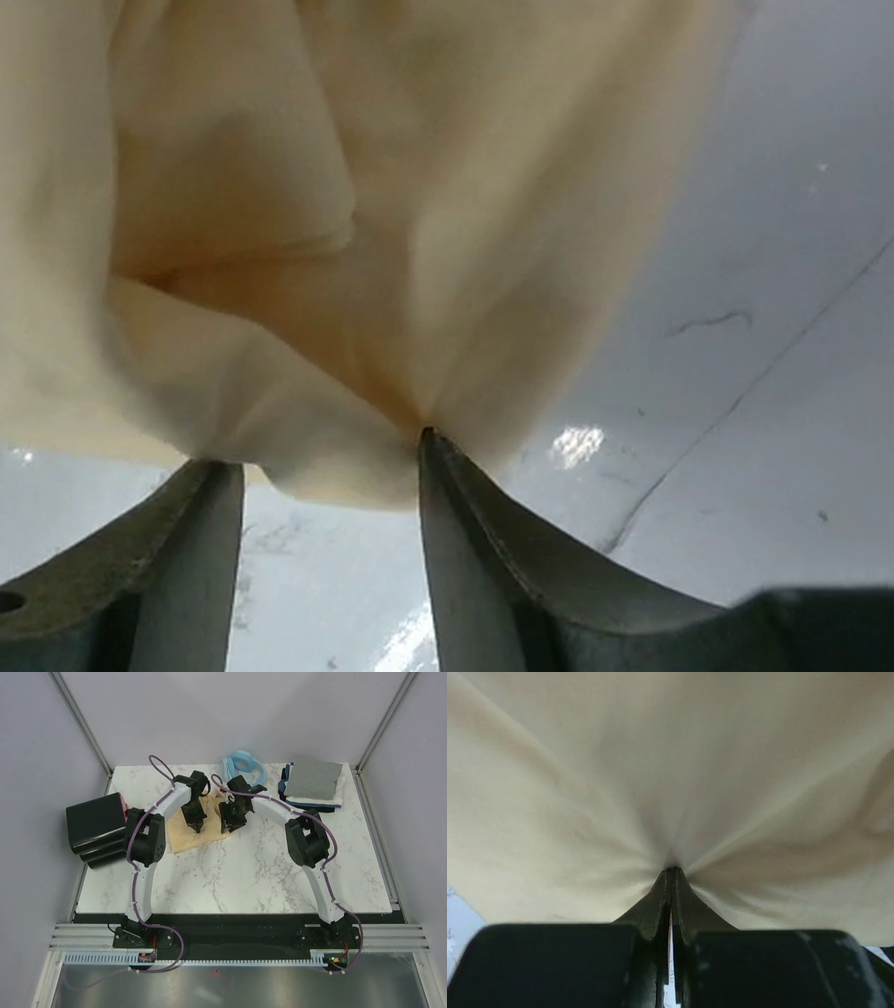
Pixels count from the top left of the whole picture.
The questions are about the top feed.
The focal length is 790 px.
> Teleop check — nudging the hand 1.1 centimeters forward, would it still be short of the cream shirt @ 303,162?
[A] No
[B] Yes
[B] Yes
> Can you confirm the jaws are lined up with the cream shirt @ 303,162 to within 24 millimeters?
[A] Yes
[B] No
[B] No
